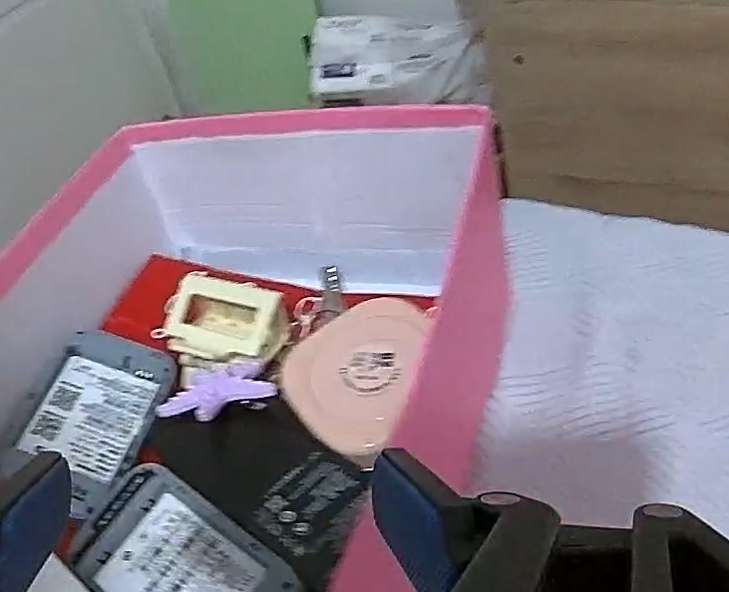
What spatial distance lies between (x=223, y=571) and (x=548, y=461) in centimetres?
14.4

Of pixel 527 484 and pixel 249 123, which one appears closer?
pixel 527 484

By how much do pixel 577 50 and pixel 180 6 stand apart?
0.952 m

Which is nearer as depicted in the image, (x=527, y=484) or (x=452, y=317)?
(x=452, y=317)

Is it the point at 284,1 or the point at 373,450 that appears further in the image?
the point at 284,1

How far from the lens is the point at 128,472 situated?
0.296 m

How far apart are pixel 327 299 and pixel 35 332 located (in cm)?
15.1

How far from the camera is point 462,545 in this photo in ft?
0.336

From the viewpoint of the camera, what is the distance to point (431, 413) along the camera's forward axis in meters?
0.236

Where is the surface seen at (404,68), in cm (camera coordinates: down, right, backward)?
(-38.8, 7.7, -125.2)

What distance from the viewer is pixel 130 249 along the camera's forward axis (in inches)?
16.09

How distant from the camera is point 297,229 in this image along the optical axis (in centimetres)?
41.3

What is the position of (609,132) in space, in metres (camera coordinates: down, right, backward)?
(-0.242, 0.377, -1.076)

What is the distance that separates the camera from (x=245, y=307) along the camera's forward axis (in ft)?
1.195

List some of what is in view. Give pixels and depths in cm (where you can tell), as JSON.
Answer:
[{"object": "white bedspread", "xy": [728, 427], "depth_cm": 30.9}, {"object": "pink box", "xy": [479, 327]}]

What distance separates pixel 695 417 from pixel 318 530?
17.7 cm

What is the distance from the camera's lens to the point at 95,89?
148.8 centimetres

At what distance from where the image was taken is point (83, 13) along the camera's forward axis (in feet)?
4.696
